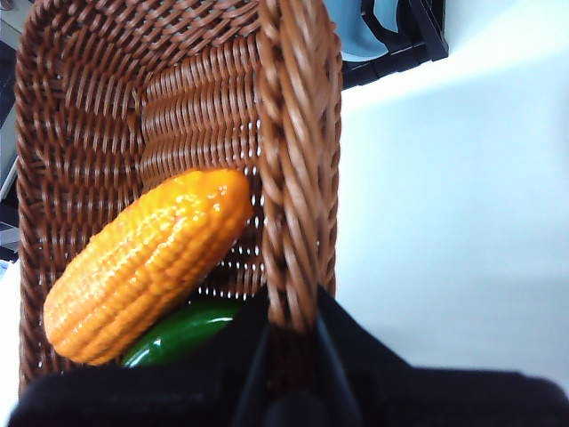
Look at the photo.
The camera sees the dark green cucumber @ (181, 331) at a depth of 6.4 in.
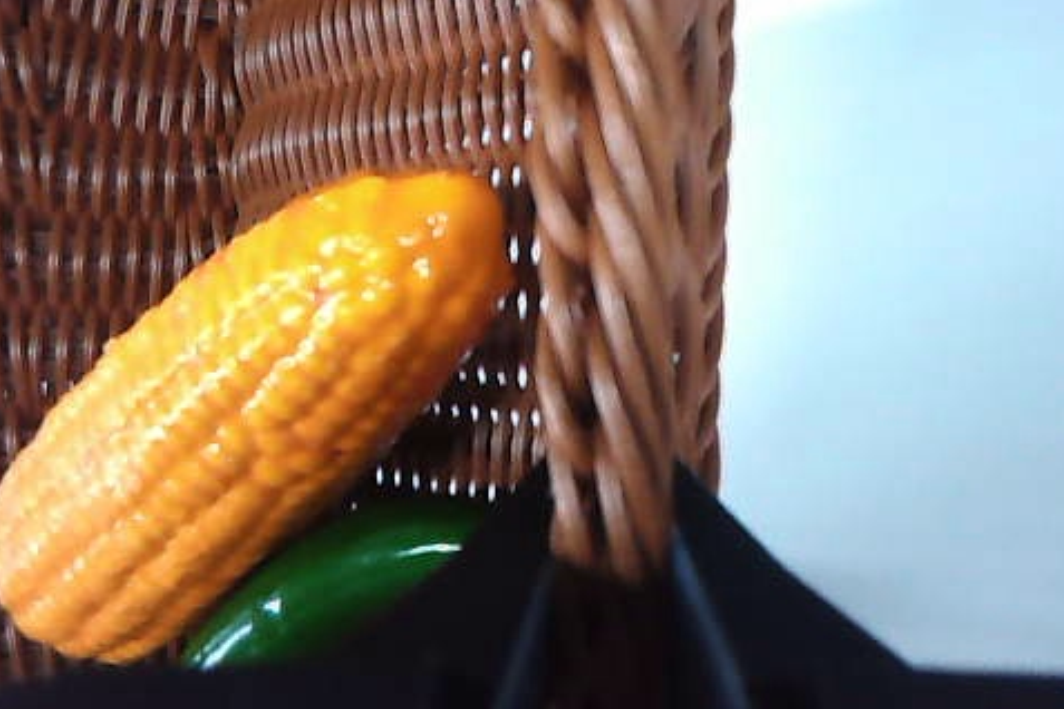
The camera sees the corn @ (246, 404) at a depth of 6.0 in.
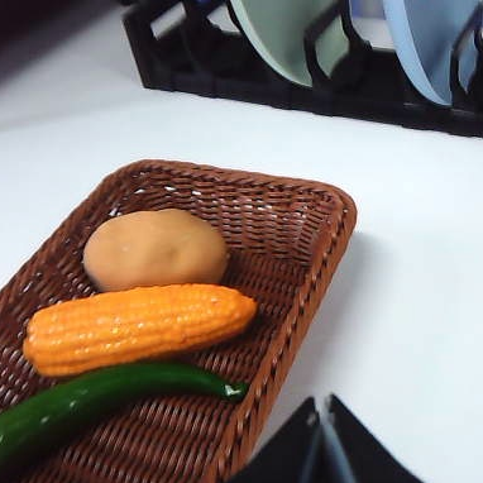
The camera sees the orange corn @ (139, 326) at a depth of 13.4 in.
